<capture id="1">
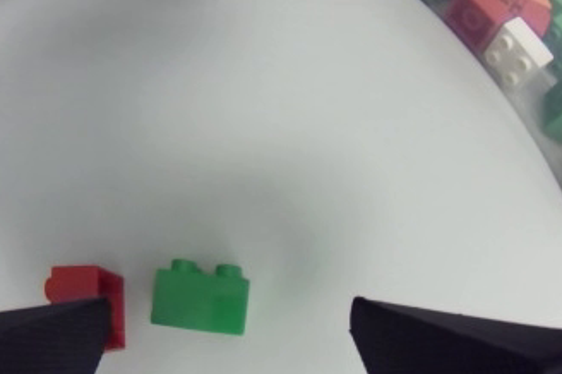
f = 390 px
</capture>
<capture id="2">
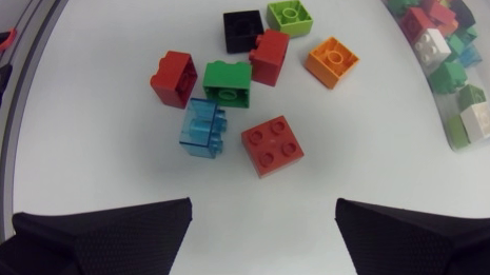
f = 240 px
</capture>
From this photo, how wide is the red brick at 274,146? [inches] 1.3
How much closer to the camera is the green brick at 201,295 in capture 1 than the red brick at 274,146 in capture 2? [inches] 1.2
